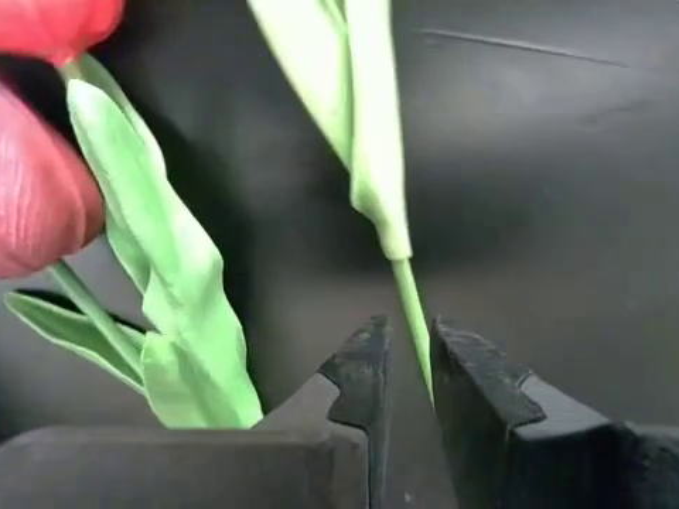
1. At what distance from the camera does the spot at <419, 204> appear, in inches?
5.0 in
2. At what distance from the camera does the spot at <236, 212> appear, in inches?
5.1 in
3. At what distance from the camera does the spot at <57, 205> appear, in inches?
4.0 in
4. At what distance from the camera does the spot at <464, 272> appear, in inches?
5.2 in
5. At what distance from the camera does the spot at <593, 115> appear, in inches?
4.6 in
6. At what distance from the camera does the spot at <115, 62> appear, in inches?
4.6 in
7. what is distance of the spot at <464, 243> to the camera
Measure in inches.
5.1 in
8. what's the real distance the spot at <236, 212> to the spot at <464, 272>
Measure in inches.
2.6 in
